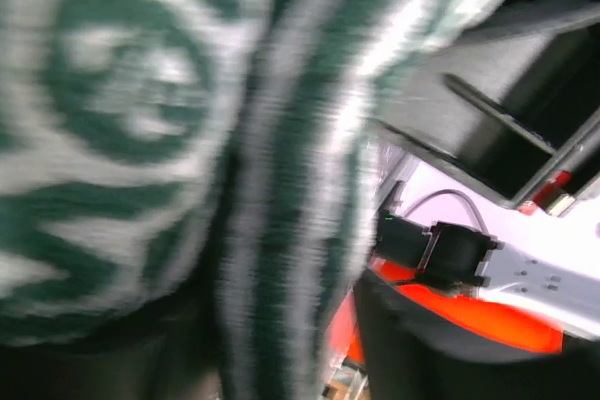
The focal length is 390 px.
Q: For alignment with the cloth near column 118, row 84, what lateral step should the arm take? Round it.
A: About 3 centimetres left, I think.
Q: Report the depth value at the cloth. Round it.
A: It's 6 centimetres away.
